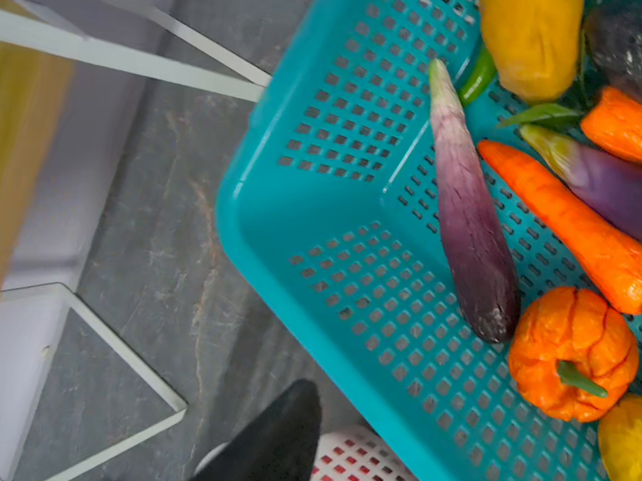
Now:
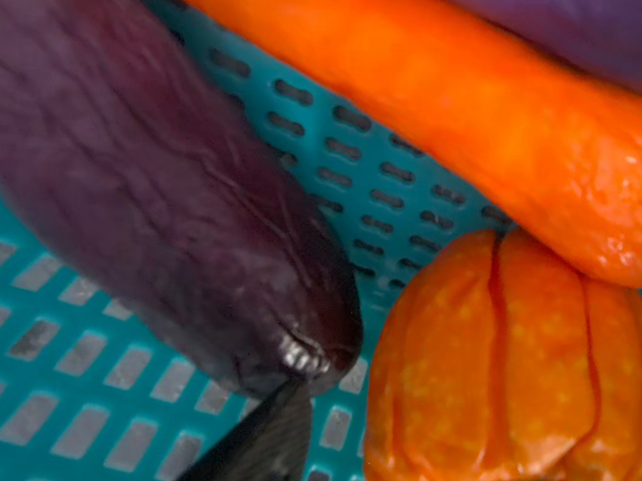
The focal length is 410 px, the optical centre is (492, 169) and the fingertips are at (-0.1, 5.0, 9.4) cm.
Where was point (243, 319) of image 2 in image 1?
[483, 287]
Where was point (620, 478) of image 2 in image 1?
[608, 369]
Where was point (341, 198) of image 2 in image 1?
[523, 256]
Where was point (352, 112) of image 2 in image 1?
[541, 223]
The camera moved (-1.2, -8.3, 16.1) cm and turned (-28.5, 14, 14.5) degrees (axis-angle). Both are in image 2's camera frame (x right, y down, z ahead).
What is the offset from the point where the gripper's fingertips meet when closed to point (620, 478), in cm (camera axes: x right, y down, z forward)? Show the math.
Same point in image 1: (608, 369)
Lens distortion: small
With the camera's turn undone = (608, 369) rotated by (28.5, -14, -14.5) degrees = (515, 131)
Disparity in y = 131 − 478 = -347 px
Pixels from centre = 131 − 169 = -38 px
Depth = (focal length × move down − pixels from centre × move ahead) / disparity = (410 × (-8.3) − (-38) × 16.1) / (-347) = (-3403 − (-611.8)) / (-347) = -2791.2 / (-347) = 8.0 cm
Right of the camera ≈ 2.5 cm
Down from the camera ≈ 5.7 cm
Offset = (right, down, depth) − fingertips = (2.5, 5.7, 8.0) − (-0.1, 5.0, 9.4) = (2.6, 0.7, -1.4) cm
If I closed now, would that point be between the fingertips? maybe
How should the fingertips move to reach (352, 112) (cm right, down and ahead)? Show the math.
Same point in image 1: (541, 223)
Lens distortion: small, but non-square pixels can throw off triangulation
Depth ≈ 10.3 cm
Right of the camera = (x − centre x) × depth / focal length = (352 − 492) × 10.3 / 410 = -3.5 cm
Down from the camera = (y − centre y) × depth / focal length = (112 − 169) × 10.3 / 410 = -1.4 cm
Offset = (right, down, depth) − fingertips = (-3.5, -1.4, 10.3) − (-0.1, 5.0, 9.4) = (-3.4, -6.4, 0.9) cm
If I closed now, would that point be between the fingertips? no
